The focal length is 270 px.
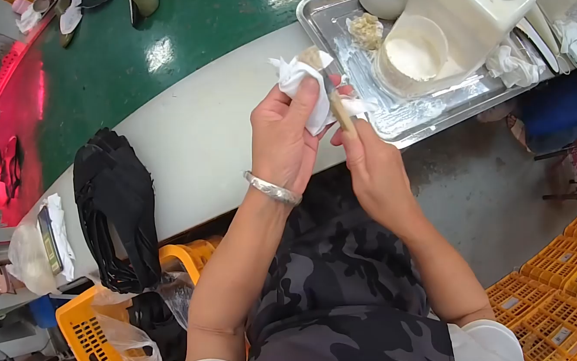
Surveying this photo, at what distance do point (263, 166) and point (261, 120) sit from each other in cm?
4.4

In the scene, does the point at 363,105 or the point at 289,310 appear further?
the point at 289,310

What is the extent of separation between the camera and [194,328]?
0.899ft

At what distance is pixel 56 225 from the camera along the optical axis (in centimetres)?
44.3

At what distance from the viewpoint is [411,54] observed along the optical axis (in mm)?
314

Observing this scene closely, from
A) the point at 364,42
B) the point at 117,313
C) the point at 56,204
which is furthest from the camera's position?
the point at 117,313

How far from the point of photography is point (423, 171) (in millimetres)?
1097

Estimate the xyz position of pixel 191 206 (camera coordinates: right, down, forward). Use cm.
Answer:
(-15.3, 3.9, 40.1)

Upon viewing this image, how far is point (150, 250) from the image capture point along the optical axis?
14.97 inches

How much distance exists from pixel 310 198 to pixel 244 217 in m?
0.280

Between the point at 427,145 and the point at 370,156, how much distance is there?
3.324ft

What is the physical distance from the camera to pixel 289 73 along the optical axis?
22.3 centimetres

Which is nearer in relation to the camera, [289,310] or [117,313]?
[289,310]

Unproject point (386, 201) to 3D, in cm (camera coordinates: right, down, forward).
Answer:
(9.7, 2.0, 25.1)

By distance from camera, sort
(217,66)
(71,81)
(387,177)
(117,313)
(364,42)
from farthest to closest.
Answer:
1. (117,313)
2. (71,81)
3. (217,66)
4. (364,42)
5. (387,177)

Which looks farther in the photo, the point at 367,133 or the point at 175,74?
the point at 175,74

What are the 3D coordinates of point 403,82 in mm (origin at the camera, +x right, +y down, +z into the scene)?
(151, -132, 315)

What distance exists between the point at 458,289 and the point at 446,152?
3.368ft

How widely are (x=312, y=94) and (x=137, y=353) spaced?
104.6cm

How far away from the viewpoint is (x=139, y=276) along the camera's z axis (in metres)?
0.361

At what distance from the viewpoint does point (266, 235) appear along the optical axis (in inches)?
10.01

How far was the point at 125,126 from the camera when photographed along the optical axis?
0.429 metres

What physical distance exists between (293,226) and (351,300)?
0.632 feet
